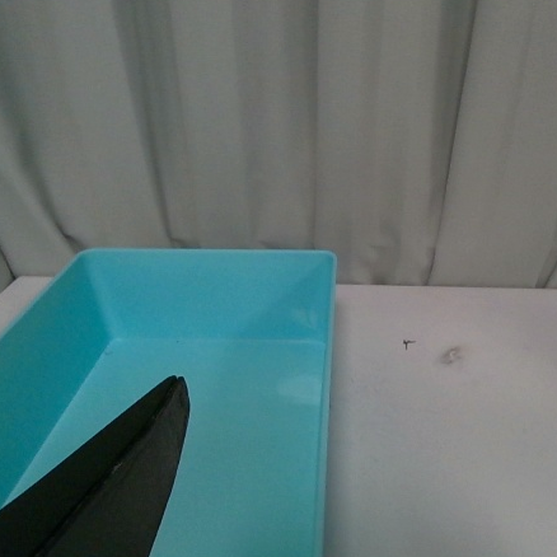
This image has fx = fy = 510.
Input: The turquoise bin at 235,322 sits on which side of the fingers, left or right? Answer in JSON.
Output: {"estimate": "left"}
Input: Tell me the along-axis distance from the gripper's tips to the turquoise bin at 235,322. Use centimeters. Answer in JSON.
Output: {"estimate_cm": 33.7}
